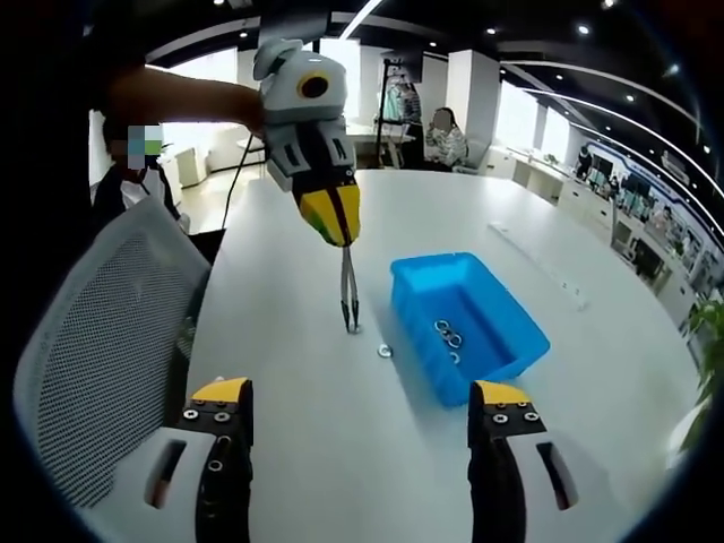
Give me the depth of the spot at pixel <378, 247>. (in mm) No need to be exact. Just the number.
393
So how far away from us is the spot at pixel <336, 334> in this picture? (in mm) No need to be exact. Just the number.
252
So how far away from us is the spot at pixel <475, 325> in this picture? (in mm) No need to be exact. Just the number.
266
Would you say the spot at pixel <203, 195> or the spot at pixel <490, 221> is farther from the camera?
spot at pixel <203, 195>
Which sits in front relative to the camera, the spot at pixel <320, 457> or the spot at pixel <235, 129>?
spot at pixel <320, 457>
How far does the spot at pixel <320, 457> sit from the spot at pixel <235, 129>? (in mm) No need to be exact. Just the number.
4604
